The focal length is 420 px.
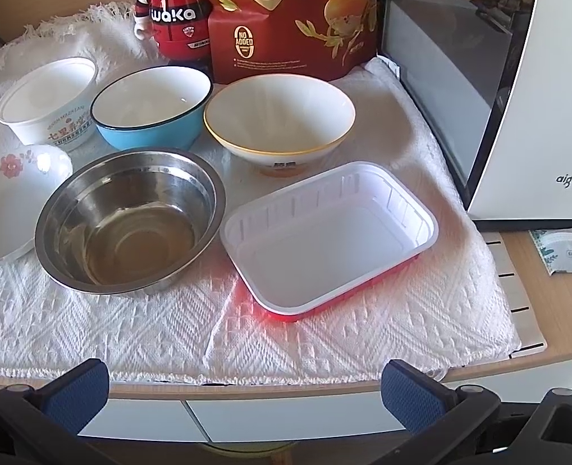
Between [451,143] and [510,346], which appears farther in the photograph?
[451,143]

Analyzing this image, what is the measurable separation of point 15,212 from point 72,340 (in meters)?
0.201

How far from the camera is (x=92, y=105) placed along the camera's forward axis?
42.4cm

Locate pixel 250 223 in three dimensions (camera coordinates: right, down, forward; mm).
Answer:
(-31, -8, 373)

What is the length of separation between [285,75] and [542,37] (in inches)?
11.63

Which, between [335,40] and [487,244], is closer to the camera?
[487,244]

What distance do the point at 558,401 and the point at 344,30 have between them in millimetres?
558

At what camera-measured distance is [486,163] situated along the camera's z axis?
0.326 metres

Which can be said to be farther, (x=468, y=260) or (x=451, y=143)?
(x=451, y=143)

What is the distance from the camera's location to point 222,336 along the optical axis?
0.317 meters

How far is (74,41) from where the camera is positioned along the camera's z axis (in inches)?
22.15

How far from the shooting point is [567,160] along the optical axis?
1.064 ft

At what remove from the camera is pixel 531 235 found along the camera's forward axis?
1.302 ft

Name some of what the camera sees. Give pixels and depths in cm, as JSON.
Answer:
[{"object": "white cloth", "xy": [104, 328], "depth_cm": 31.8}]

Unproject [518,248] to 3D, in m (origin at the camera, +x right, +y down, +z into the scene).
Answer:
(0.243, 0.012, 0.386)

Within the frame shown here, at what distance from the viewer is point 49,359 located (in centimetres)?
29.7

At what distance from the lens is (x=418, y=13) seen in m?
0.450

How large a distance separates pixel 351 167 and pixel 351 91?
0.210 metres
